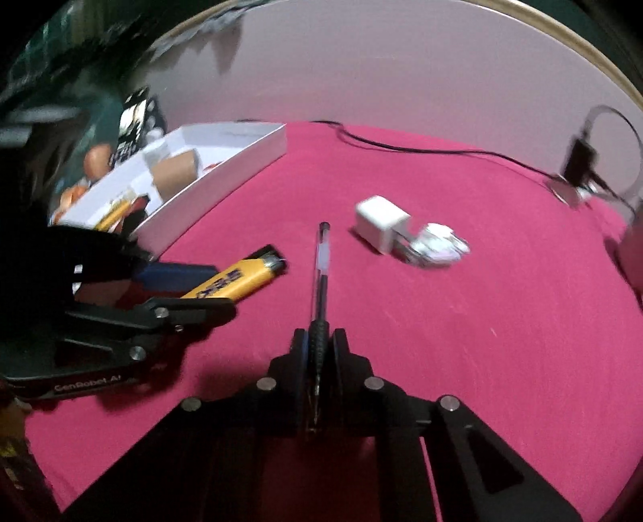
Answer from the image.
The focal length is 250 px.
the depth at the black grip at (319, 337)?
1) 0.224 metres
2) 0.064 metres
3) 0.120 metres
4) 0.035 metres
3)
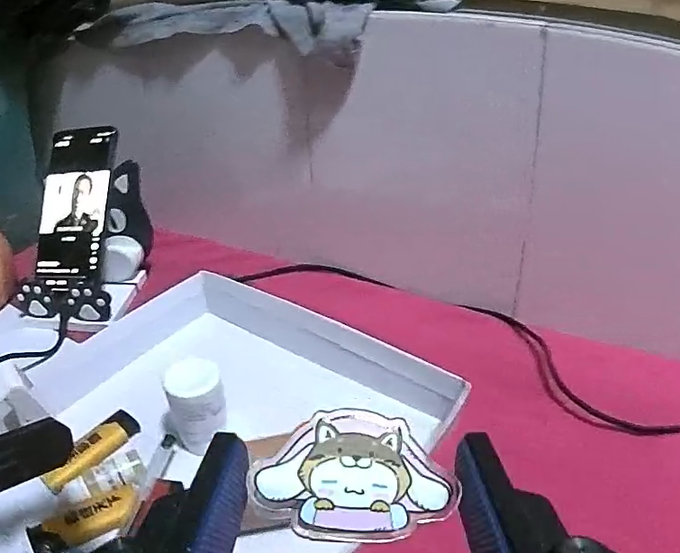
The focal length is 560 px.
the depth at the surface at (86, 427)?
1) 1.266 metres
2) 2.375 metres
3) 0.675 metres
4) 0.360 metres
4)
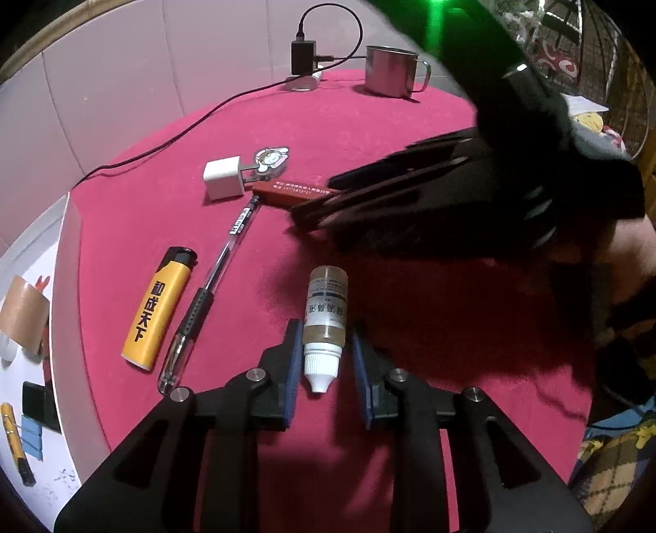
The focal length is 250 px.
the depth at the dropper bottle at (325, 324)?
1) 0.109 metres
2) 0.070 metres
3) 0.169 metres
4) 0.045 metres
1)
